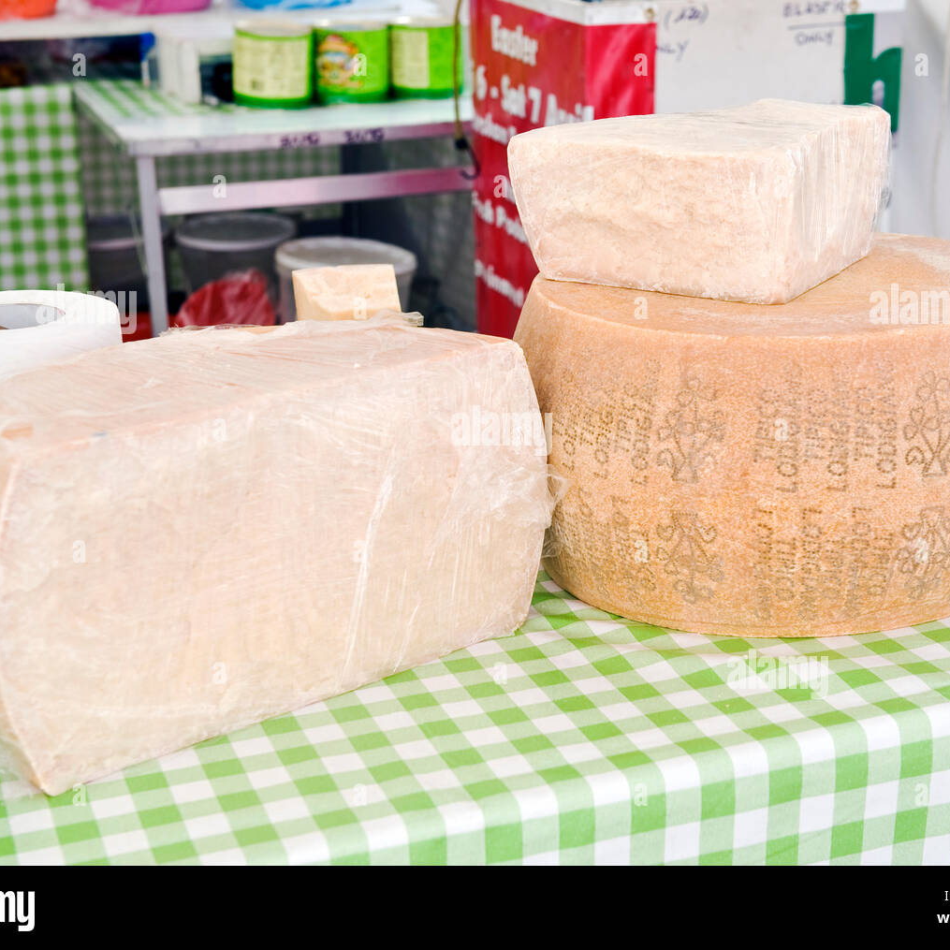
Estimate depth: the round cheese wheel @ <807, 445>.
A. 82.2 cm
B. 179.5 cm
B

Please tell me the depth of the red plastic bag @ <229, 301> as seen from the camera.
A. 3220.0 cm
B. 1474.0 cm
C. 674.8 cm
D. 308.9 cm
D

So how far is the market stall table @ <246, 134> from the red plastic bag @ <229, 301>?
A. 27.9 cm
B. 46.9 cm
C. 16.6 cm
A

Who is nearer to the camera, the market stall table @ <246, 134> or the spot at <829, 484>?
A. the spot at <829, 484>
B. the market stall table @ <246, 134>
A

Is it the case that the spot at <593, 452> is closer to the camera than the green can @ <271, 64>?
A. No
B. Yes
B

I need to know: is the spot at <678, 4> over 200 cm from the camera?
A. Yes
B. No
A

